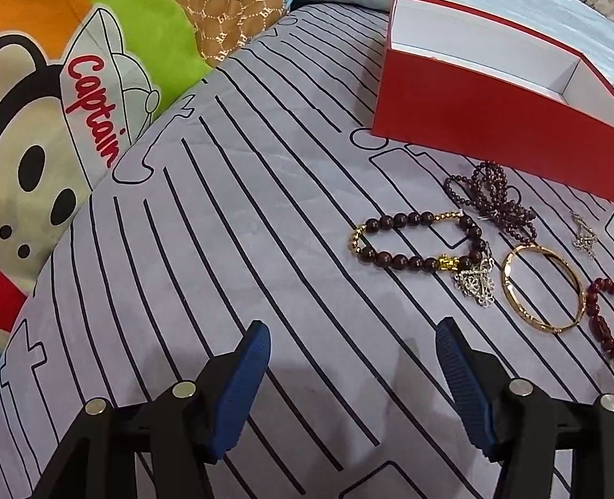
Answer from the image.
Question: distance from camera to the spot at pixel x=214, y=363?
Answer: 9.1 cm

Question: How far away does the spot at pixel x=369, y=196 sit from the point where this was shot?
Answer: 18.0 cm

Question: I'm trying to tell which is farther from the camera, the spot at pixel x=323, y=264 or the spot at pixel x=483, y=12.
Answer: the spot at pixel x=483, y=12

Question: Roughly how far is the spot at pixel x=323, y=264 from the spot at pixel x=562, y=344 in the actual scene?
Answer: 13.9 cm

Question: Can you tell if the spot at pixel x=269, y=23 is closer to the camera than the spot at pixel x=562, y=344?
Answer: no

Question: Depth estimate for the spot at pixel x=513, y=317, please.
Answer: 14.4 cm

